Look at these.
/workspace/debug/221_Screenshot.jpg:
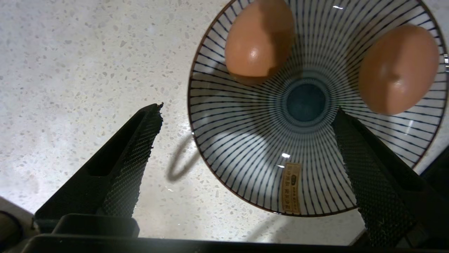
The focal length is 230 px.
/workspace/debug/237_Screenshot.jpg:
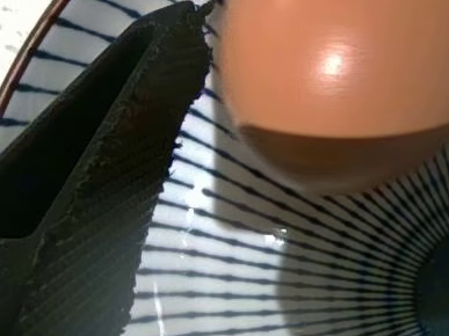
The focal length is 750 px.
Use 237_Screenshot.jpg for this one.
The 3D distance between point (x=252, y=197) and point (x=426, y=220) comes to 3.5 cm.
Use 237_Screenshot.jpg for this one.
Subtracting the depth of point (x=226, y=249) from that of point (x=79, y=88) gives -5.7 cm.
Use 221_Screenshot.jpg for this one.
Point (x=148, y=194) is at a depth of 22.1 cm.
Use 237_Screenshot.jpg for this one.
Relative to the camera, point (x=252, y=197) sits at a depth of 15.6 cm.
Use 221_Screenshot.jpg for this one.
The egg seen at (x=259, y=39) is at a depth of 14.0 cm.
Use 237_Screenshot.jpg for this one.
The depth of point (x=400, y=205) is 15.0 cm.
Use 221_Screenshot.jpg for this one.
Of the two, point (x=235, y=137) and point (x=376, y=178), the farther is point (x=235, y=137).
